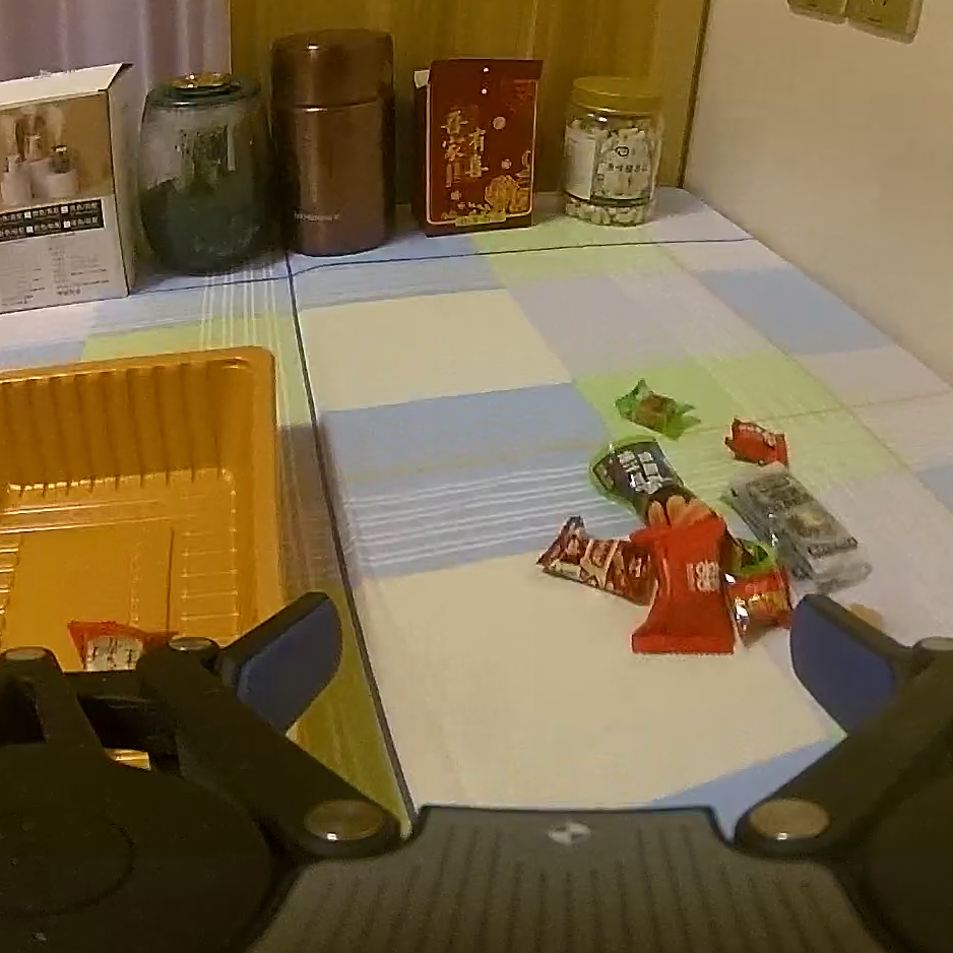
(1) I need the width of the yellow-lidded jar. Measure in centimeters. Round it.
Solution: 10 cm
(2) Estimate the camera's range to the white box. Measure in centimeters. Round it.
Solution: 46 cm
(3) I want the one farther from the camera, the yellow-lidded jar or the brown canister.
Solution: the yellow-lidded jar
